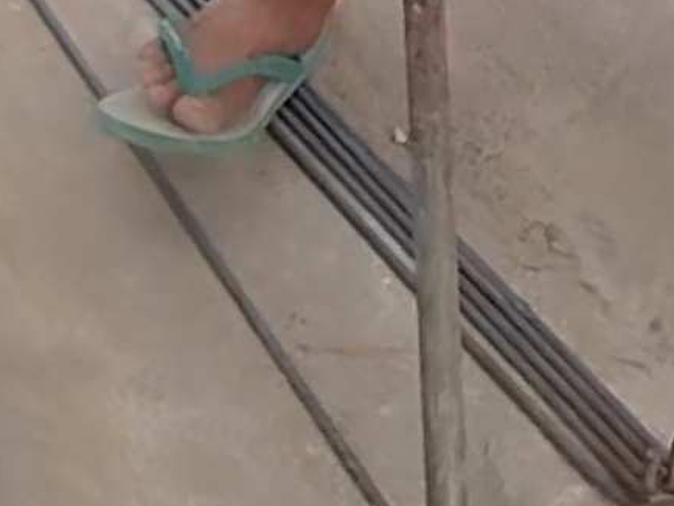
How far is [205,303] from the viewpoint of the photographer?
0.823 meters

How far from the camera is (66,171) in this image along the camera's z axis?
92.6 centimetres

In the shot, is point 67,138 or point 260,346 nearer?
point 260,346

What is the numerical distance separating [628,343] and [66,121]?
500 mm

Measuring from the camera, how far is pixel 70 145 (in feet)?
3.094

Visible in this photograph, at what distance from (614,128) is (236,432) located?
0.385m

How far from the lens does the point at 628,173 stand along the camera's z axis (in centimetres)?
84.8

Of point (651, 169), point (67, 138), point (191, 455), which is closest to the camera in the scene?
point (191, 455)

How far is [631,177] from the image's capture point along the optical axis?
2.775 ft

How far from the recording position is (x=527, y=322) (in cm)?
78.6

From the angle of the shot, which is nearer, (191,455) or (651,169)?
(191,455)

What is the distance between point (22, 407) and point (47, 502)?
0.077 metres

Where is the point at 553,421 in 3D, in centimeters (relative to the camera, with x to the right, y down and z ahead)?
(14.8, 11.5, 74.1)

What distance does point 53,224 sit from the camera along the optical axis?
896mm

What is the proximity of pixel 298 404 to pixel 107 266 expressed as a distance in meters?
0.203

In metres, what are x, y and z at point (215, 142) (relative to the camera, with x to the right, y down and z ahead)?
(-0.089, -0.082, 0.829)

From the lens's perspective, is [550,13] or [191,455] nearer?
[191,455]

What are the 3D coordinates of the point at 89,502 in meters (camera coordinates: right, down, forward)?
(-0.164, 0.166, 0.750)

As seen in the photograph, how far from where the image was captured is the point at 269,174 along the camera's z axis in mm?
890

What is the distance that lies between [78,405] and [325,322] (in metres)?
0.182

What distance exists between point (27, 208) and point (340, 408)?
318mm

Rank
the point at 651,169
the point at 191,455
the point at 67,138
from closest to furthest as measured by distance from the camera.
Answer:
the point at 191,455, the point at 651,169, the point at 67,138

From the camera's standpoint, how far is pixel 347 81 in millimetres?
940
